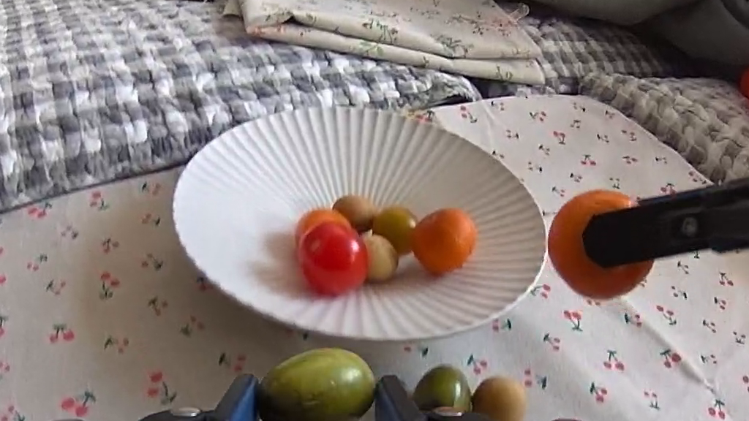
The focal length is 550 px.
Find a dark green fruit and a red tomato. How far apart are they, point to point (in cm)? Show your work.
Dark green fruit: at (311, 396), depth ≈ 13.7 cm
Red tomato: at (331, 254), depth ≈ 26.7 cm
Offset across the image ≈ 3.8 cm
Depth offset = 26.7 - 13.7 = 13.0 cm
Total distance = sqrt(offset across the image^2 + depth offset^2) = sqrt(3.8^2 + 13.0^2) = 13.5 cm
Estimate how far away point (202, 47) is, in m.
0.43
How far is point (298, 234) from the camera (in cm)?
30.5
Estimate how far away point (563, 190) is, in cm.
40.2
